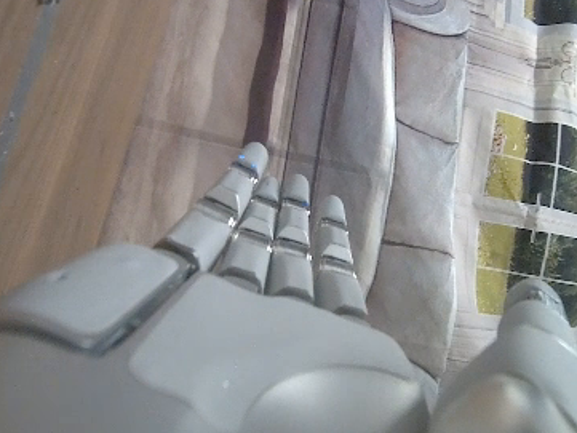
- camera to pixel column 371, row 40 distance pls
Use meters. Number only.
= 0.564
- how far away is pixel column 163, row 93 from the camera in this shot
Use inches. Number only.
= 20.9
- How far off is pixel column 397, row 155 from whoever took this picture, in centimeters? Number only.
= 56.4
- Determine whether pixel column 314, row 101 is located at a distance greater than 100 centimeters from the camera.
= Nope
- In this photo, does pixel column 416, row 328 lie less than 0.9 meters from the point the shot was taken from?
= Yep
